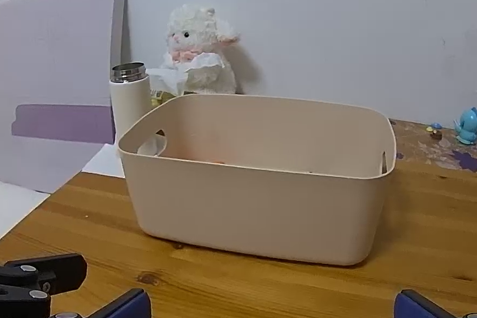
After trading the spots of the blue figurine and the white plush toy, which way would the white plush toy have moved in the picture, left or right?
(A) left
(B) right
Answer: (B)
Measured horizontally, which side edge of the photo is a longer distance from the blue figurine: right or left?
(A) right
(B) left
Answer: (B)
Taking the top-left corner as the origin, which would have the maximum y pixel coordinate, the blue figurine or the white plush toy?
(A) the white plush toy
(B) the blue figurine
Answer: (B)
Plotting raw top-origin pixel (x, y) centers on a standard y-up chart, which point sits nearer the chart's bottom, the blue figurine or the white plush toy?
(A) the white plush toy
(B) the blue figurine
Answer: (A)
